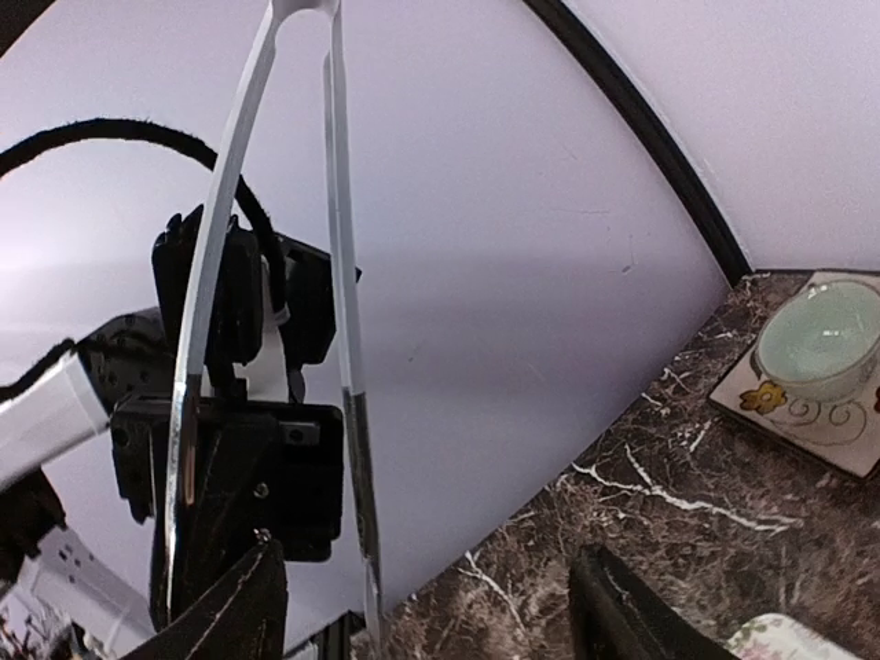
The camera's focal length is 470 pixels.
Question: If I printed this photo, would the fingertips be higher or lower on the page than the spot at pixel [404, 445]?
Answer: The fingertips are lower in the photo.

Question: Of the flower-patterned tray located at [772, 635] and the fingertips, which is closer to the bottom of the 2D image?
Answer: The flower-patterned tray located at [772, 635] is closer to the bottom edge than the fingertips.

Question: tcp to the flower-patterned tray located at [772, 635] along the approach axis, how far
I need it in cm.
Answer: The flower-patterned tray located at [772, 635] is 3.2 cm ahead.

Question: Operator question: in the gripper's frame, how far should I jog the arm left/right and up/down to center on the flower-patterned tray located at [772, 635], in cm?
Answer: To center the flower-patterned tray located at [772, 635] on the tool axis, the gripper moves 21.0 cm to the right and 16.3 cm down.

